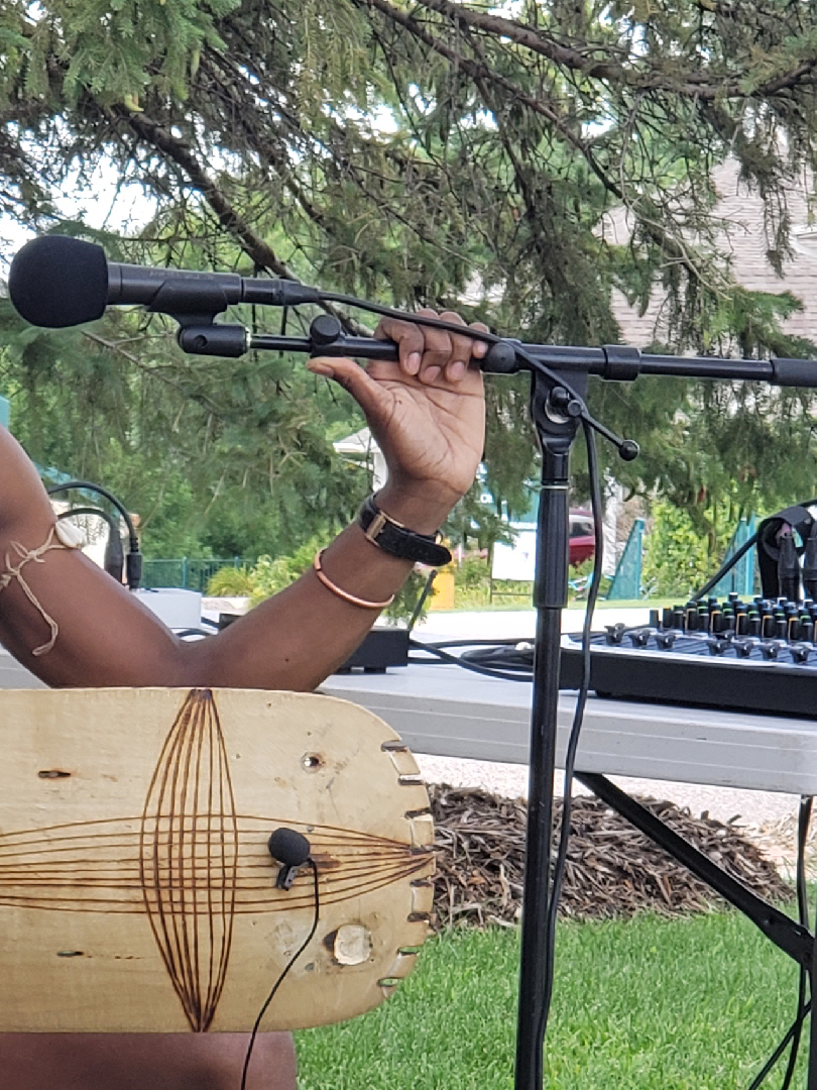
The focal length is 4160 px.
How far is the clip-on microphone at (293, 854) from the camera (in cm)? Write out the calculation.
Opposite edges: (288, 827), (288, 890)
True size across the view ≈ 3.5 cm
Size in the image = 890 - 827 = 63 px
Depth = focal length * true size / size in the image = 4160 * 3.5 / 63 = 231.1 cm
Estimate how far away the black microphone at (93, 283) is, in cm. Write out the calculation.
Opposite edges: (9, 291), (313, 291)
True size across the view ≈ 17.9 cm
Size in the image = 313 - 9 = 304 px
Depth = focal length * true size / size in the image = 4160 * 17.9 / 304 = 244.9 cm
